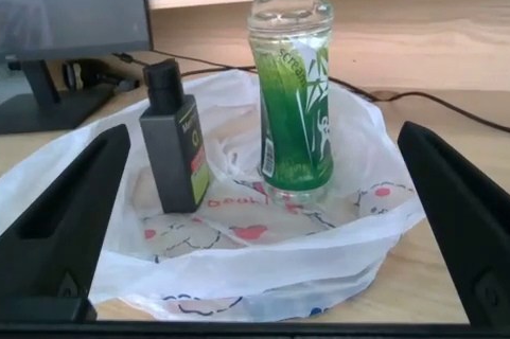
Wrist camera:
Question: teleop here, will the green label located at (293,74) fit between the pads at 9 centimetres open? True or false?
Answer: True.

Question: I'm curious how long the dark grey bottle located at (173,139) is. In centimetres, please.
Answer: 14.1 centimetres.

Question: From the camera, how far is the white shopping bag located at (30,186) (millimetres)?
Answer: 273 millimetres.

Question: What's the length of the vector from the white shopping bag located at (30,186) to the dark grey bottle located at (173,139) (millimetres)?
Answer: 117 millimetres.

